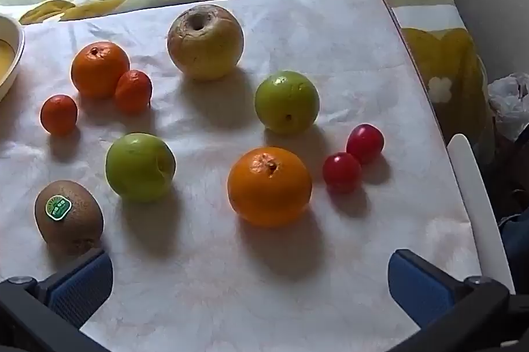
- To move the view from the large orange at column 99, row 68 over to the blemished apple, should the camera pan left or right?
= right
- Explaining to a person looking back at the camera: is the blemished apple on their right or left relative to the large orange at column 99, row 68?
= left
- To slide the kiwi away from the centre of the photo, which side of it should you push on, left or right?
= right
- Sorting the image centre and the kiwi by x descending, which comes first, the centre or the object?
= the centre
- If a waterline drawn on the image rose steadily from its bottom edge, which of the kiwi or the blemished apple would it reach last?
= the blemished apple
